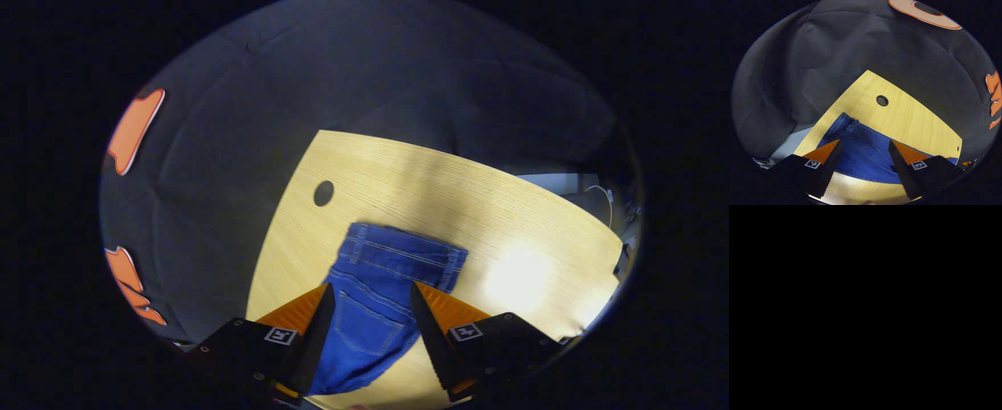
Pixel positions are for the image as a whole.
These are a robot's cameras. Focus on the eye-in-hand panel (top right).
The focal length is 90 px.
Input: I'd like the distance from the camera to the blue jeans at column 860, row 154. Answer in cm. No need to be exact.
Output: 23 centimetres
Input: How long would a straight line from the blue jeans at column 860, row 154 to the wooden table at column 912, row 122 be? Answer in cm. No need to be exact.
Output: 28 centimetres
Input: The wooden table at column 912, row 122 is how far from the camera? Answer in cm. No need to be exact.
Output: 37 centimetres
